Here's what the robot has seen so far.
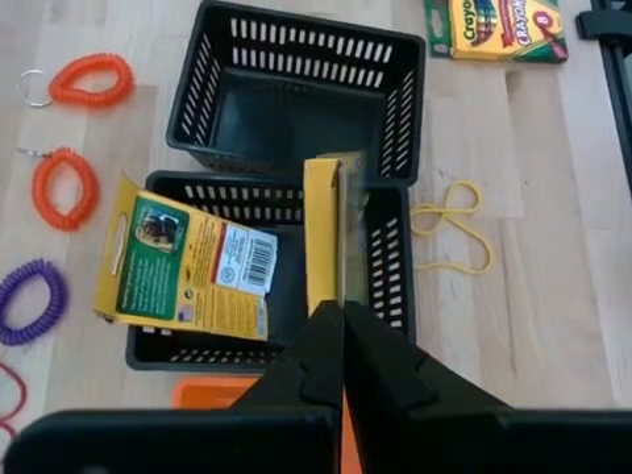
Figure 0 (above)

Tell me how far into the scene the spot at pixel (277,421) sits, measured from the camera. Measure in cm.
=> 3.5 centimetres.
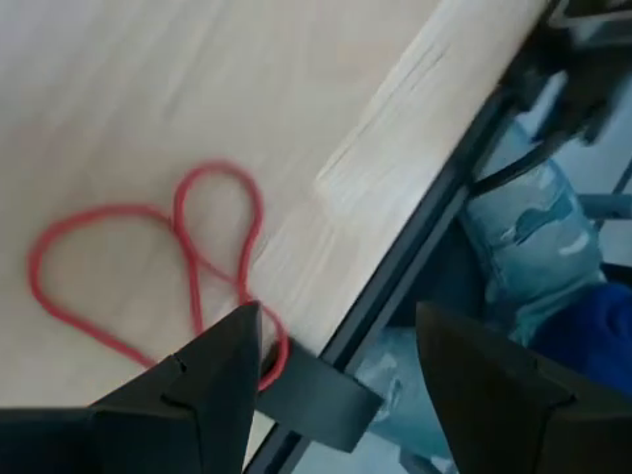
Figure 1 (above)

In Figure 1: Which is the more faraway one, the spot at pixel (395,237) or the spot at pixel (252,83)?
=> The spot at pixel (395,237).
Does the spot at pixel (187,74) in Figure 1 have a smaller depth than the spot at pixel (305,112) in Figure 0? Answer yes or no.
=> Yes.
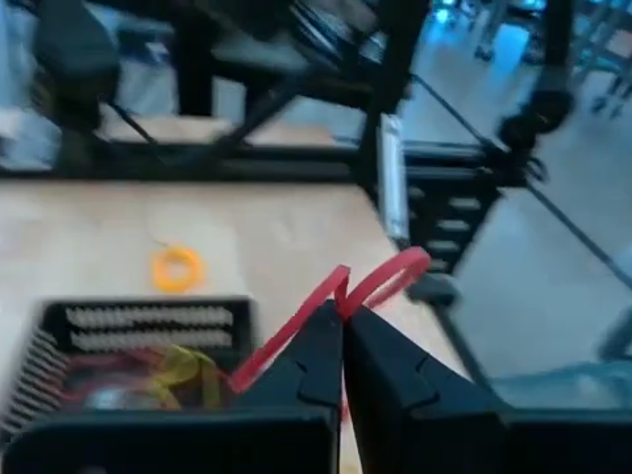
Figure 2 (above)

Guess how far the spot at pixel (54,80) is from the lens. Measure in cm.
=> 42.3 centimetres.
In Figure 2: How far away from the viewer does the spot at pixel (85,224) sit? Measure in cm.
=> 43.8 centimetres.
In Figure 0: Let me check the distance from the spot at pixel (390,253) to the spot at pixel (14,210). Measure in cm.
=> 25.5 centimetres.
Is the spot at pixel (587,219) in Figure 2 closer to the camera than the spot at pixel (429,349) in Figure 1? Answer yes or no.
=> No.
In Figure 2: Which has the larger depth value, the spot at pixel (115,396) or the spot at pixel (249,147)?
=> The spot at pixel (249,147).
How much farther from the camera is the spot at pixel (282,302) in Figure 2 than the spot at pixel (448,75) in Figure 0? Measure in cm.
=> 5.8 centimetres.
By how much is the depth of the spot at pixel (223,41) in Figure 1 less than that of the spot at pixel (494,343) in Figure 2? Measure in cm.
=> 142.6 centimetres.
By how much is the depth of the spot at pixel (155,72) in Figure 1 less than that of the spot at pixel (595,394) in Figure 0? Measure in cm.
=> 19.1 centimetres.
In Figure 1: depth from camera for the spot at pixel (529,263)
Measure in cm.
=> 64.5 centimetres.
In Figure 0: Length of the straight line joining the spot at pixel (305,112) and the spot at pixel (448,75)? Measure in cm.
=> 12.5 centimetres.
